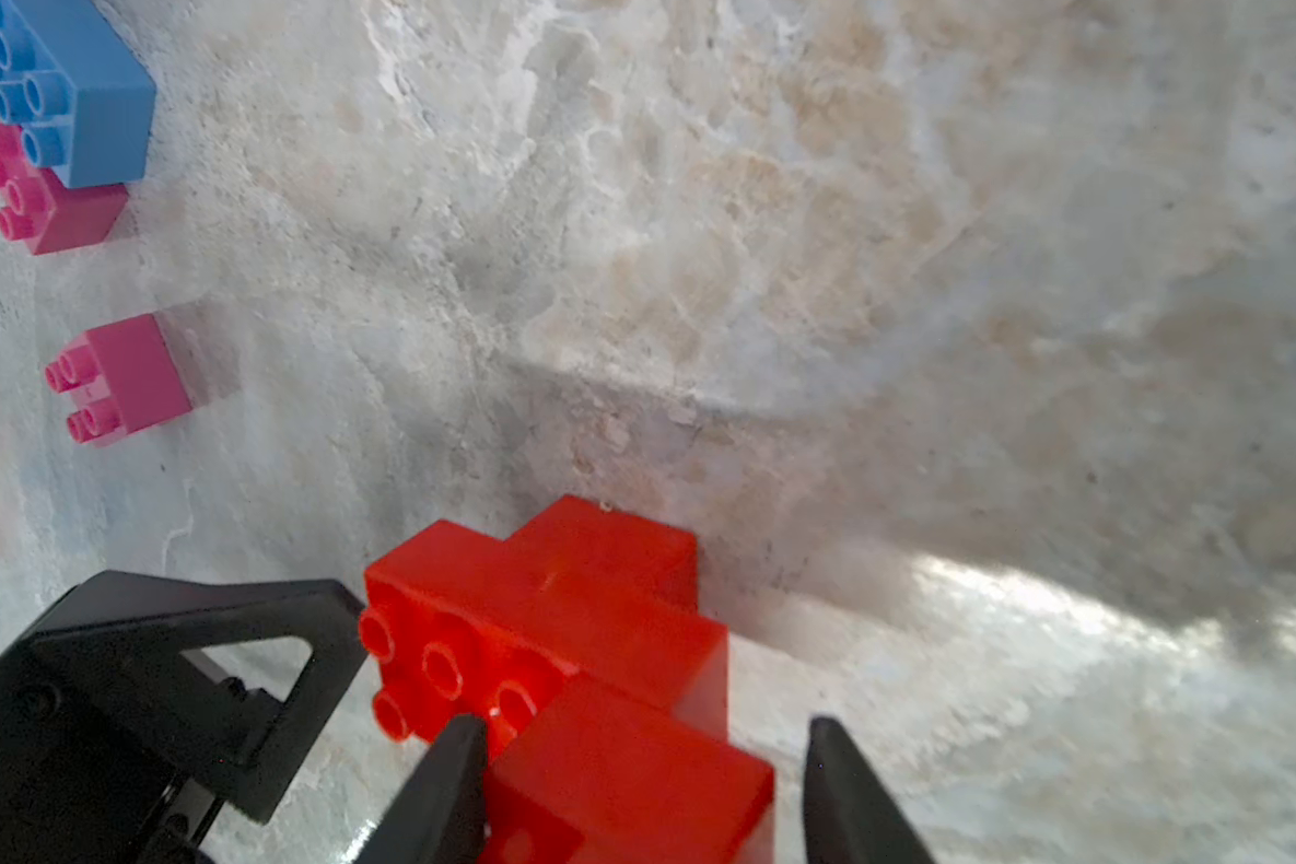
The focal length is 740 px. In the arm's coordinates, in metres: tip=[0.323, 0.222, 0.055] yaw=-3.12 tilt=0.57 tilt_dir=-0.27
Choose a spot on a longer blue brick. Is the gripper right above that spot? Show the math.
Longer blue brick: pixel (44, 42)
Going straight down, the gripper lands at: (663, 757)
Offset right in the picture: about -0.193 m
Offset up in the picture: about 0.086 m
Picture right, in the arm's axes = (cos(yaw), sin(yaw)) = (cos(-3.12), sin(-3.12)) = (-1.000, -0.022)
Picture up, in the arm's axes = (-sin(yaw), cos(yaw)) = (0.022, -1.000)
Move = offset right * picture right + offset up * picture up = -0.193 * (-1.000, -0.022) + 0.086 * (0.022, -1.000) = (0.195, -0.082) m
Goal = tip + move = (0.323, 0.222) + (0.195, -0.082) = (0.518, 0.140) m
Distance to move = sqrt(0.195^2 + (-0.082)^2) = 0.212 m
Lined up (within 0.02 m)? 0.212 >= 0.02, so no
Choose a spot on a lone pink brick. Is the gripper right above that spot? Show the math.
Lone pink brick: pixel (123, 373)
Going straight down, the gripper lands at: (663, 757)
Offset right in the picture: about -0.208 m
Offset up in the picture: about -0.001 m
Picture right, in the arm's axes = (cos(yaw), sin(yaw)) = (cos(-3.12), sin(-3.12)) = (-1.000, -0.022)
Picture up, in the arm's axes = (-sin(yaw), cos(yaw)) = (0.022, -1.000)
Move = offset right * picture right + offset up * picture up = -0.208 * (-1.000, -0.022) + (-0.001) * (0.022, -1.000) = (0.208, 0.006) m
Goal = tip + move = (0.323, 0.222) + (0.208, 0.006) = (0.531, 0.228) m
Distance to move = sqrt(0.208^2 + 0.006^2) = 0.208 m
Lined up (within 0.02 m)? 0.208 >= 0.02, so no
